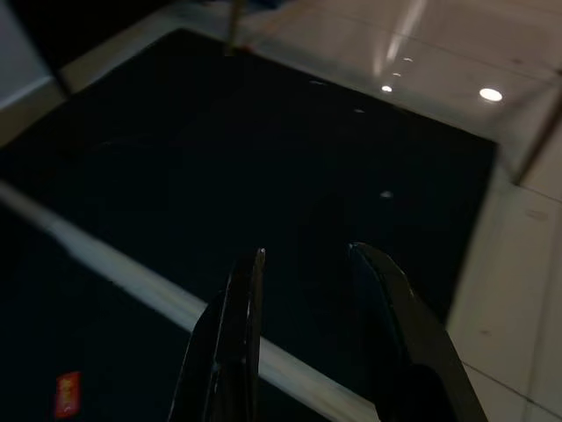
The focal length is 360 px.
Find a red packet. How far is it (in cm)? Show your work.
Location: (67, 406)
Endpoints: (56, 395), (79, 395)
Apparent size = 79 - 56 = 23 px
True size: about 4.5 cm
Depth = focal length * true size / apparent size = 360 * 4.5 / 23 = 70.4 cm
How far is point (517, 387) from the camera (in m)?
0.764
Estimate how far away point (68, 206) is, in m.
0.970
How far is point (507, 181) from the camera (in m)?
1.050
